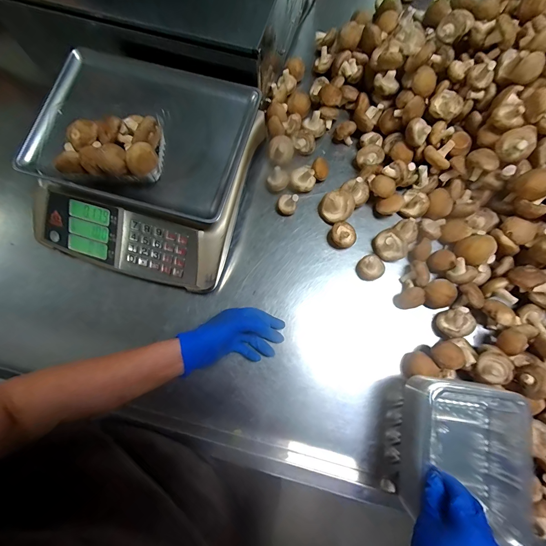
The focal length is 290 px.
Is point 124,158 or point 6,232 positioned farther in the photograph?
point 6,232

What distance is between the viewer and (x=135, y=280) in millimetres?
530

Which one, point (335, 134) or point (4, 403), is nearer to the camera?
point (4, 403)

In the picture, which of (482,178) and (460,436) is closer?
(460,436)

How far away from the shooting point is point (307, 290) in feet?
1.72

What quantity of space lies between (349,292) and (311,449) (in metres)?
0.27

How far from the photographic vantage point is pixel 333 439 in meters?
0.47

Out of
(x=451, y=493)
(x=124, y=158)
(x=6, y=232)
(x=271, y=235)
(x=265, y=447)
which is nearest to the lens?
(x=451, y=493)

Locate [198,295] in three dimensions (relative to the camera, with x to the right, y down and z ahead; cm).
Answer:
(-13.3, 4.1, 52.4)

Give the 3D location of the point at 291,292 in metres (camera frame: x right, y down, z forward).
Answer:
(0.033, 0.036, 0.522)

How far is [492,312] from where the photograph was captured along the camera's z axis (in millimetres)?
471

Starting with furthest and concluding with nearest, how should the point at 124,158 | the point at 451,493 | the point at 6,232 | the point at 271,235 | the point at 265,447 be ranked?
the point at 6,232 → the point at 271,235 → the point at 265,447 → the point at 124,158 → the point at 451,493

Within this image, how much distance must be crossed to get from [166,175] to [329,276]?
0.32 m

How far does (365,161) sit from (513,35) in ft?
0.95

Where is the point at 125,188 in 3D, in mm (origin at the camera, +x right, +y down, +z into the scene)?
(-224, -129, 446)

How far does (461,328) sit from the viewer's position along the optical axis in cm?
46.6

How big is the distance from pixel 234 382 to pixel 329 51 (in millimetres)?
700

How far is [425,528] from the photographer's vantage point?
0.31 metres

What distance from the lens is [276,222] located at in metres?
0.55

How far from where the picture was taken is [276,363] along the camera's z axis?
0.49 metres

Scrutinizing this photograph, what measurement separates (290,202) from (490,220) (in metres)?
0.35

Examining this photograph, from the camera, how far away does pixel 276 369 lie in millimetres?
489

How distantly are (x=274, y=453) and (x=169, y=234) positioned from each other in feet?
1.28
